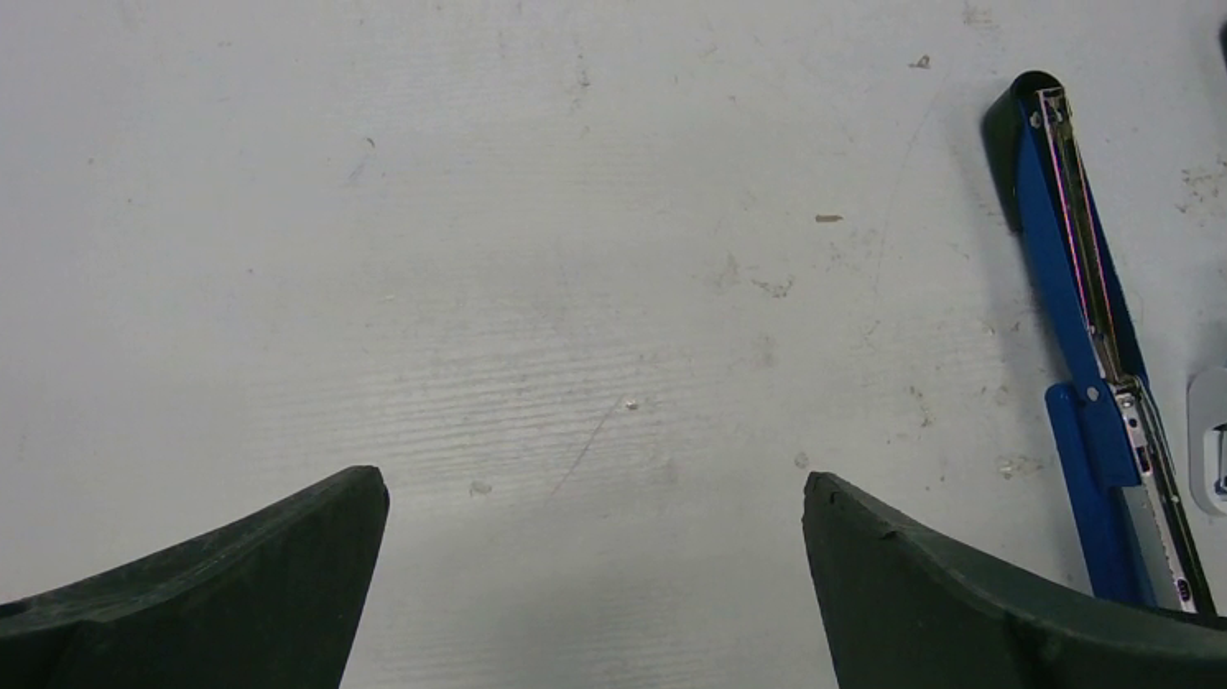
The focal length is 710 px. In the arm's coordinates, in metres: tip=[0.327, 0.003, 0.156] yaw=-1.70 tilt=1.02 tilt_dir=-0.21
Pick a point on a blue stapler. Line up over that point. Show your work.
Blue stapler: pixel (1106, 423)
Spot straight below the gripper: (563, 489)
Gap right in the image ≈ 0.229 m
Gap up in the image ≈ 0.029 m
Image right, in the arm's axes = (cos(yaw), sin(yaw)) = (cos(-1.70), sin(-1.70)) = (-0.129, -0.992)
Image up, in the arm's axes = (-sin(yaw), cos(yaw)) = (0.992, -0.129)
Move = gap right × image right + gap up × image up = 0.229 × (-0.129, -0.992) + 0.029 × (0.992, -0.129) = (-0.001, -0.231) m
New position = tip + move = (0.327, 0.003) + (-0.001, -0.231) = (0.326, -0.228) m
Length of the move = √((-0.001)² + (-0.231)²) = 0.231 m
Already lined up (within 0.02 m)? 0.231 ≥ 0.02, so no
